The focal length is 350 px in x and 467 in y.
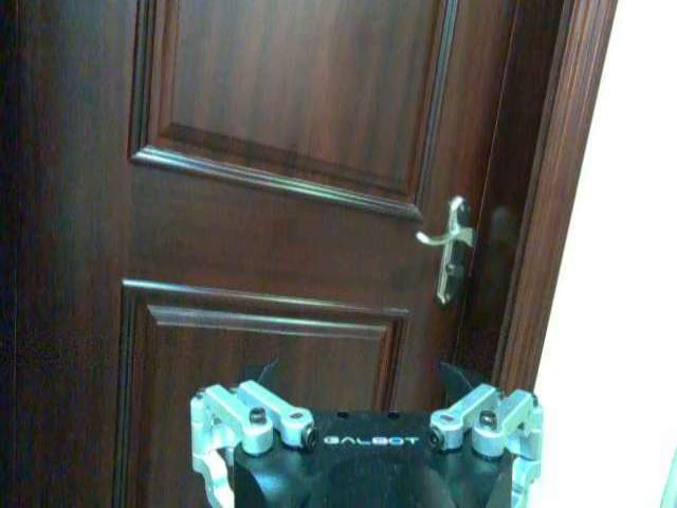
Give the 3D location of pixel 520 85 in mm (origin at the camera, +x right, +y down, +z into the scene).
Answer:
(299, -219, 587)

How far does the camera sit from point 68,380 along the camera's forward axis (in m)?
0.492

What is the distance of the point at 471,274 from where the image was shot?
2.140 feet

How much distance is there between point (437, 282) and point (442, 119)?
8.65 inches

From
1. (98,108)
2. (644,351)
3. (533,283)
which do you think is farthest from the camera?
(644,351)

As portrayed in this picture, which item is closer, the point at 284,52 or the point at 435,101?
the point at 284,52

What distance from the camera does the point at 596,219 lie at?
0.611m

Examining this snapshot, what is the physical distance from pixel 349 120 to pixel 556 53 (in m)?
0.333

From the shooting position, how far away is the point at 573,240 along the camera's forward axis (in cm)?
60.3

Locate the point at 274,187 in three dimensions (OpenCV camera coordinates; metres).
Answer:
(-0.108, -0.080, 0.534)

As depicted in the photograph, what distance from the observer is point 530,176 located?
56.5 cm

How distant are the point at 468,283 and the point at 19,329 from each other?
0.697m

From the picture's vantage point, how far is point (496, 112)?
0.626 meters

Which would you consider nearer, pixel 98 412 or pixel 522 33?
pixel 98 412

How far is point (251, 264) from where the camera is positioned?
1.775 ft

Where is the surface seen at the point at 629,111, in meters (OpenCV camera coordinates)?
(0.489, -0.187, 0.595)

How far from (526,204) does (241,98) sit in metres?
0.465

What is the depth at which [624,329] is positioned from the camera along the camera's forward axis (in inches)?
26.79

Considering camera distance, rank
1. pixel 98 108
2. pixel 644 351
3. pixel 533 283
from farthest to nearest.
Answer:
pixel 644 351 > pixel 533 283 > pixel 98 108

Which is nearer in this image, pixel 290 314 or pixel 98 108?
pixel 98 108

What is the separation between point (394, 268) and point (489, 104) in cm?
27.9

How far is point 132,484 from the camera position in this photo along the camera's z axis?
541 millimetres

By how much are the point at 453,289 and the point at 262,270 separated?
354 millimetres
